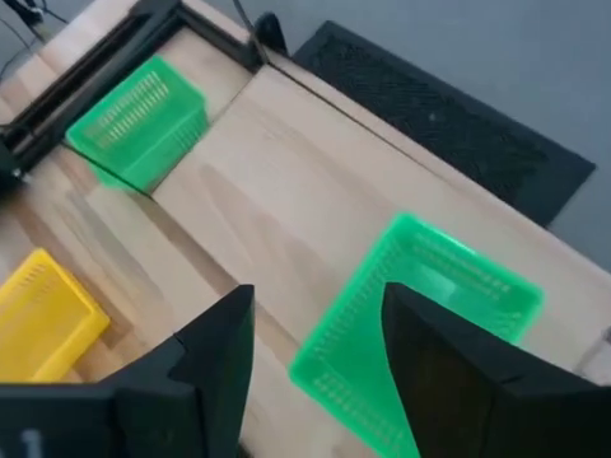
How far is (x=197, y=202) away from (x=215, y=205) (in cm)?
2.2

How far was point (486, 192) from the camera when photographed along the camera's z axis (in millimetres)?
433

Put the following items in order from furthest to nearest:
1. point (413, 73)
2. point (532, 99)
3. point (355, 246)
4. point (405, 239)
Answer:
point (532, 99), point (413, 73), point (355, 246), point (405, 239)

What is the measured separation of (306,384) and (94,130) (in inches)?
15.97

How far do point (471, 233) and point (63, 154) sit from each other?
1.737 feet

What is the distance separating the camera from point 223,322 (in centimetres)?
7.8

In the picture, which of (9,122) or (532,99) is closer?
(9,122)

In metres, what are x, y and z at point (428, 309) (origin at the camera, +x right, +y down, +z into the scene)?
(0.026, 0.017, 0.090)

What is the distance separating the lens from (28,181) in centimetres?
54.9

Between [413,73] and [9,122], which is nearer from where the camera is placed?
[9,122]

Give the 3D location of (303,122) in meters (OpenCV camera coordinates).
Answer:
(-0.003, -0.110, 0.431)

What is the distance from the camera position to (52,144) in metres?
0.56

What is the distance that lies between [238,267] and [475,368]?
0.35 meters

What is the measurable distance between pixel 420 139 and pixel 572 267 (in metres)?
0.47

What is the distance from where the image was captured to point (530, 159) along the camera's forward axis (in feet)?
2.37

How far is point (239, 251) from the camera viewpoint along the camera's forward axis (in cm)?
41.2

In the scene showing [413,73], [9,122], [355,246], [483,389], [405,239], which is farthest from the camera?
[413,73]

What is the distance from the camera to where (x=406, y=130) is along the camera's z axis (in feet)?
2.57

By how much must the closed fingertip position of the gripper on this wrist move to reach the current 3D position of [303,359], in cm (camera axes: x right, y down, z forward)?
(-0.6, 7.7, 19.5)

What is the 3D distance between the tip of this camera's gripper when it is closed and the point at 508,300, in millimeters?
245

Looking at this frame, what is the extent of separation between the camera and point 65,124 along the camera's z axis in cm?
55.7

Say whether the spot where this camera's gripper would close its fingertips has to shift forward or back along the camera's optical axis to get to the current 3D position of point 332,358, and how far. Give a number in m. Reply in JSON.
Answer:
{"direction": "forward", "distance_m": 0.221}

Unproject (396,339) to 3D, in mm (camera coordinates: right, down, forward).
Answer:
(21, 26, 98)

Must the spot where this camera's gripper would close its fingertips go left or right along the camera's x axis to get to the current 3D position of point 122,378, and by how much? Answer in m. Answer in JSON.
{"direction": "left", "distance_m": 0.030}

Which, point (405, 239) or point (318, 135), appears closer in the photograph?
point (405, 239)

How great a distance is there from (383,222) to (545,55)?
1.41 m

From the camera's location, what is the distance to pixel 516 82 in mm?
1420
